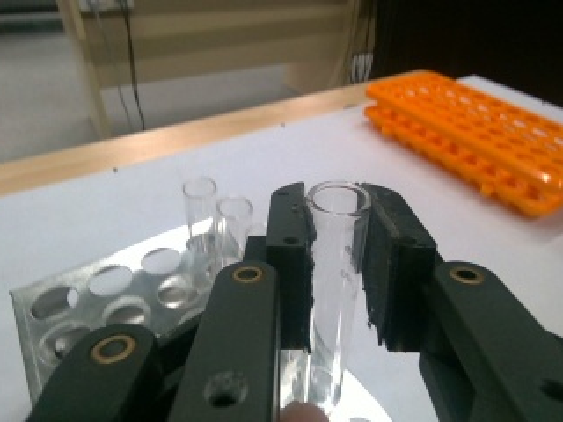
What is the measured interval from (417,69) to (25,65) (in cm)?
249.5

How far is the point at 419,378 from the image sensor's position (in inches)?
8.66

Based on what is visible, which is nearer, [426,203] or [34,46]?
[426,203]

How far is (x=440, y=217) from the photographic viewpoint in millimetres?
340

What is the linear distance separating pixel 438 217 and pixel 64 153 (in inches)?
16.02

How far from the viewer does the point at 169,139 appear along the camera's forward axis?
1.540 ft

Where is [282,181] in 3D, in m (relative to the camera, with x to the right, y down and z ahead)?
(0.001, -0.028, 0.374)

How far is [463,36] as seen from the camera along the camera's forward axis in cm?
127.6

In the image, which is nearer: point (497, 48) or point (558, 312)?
point (558, 312)

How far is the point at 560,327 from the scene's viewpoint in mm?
250

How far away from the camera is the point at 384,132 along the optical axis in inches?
17.41

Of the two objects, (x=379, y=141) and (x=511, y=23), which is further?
(x=511, y=23)

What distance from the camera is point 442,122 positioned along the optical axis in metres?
0.382

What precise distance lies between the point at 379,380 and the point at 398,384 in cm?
1.1

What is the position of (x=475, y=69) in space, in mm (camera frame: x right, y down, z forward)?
(658, -480, 1265)

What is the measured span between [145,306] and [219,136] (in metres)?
0.344

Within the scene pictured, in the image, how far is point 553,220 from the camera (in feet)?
1.118
